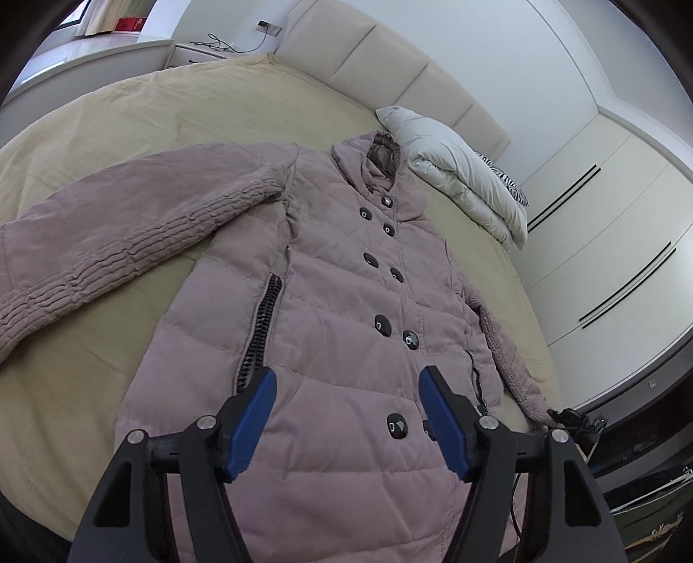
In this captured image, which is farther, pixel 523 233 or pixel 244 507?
pixel 523 233

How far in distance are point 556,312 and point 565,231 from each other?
2.261 feet

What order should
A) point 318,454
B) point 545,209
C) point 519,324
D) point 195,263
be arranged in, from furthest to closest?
point 545,209 → point 519,324 → point 195,263 → point 318,454

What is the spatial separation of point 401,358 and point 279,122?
617mm

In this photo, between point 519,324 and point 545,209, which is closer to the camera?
point 519,324

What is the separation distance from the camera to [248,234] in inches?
8.69

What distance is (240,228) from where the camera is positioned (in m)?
0.221

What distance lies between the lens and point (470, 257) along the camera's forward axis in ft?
2.562

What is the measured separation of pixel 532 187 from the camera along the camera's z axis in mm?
1901

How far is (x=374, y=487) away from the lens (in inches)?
6.43

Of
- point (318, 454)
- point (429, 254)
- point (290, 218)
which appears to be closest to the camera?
point (318, 454)

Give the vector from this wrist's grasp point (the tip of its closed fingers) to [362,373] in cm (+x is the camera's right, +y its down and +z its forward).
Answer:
(1.3, 2.7, 8.0)

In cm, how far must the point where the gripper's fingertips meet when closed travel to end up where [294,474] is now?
8.2

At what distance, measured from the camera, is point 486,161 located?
53.18 inches

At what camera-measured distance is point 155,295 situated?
0.167 metres

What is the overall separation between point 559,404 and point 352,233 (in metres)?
0.943

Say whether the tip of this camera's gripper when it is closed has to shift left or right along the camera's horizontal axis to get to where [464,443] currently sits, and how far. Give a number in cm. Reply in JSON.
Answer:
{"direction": "right", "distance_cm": 3.5}

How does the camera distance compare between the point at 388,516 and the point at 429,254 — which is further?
the point at 429,254

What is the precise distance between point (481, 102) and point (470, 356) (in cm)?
220.9

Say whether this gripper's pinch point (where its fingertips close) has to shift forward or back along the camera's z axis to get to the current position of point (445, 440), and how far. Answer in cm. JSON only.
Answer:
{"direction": "back", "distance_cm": 5.5}

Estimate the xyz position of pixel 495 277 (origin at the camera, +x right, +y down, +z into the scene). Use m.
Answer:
(0.548, -0.075, 0.869)

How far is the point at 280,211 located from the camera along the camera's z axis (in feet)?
0.854

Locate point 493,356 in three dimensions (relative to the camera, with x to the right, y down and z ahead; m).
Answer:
(0.253, 0.101, 0.403)

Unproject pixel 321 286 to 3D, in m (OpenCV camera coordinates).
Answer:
(-0.024, -0.011, 0.242)

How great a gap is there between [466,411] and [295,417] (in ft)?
0.381

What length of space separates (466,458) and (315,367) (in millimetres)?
139

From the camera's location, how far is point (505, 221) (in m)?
1.231
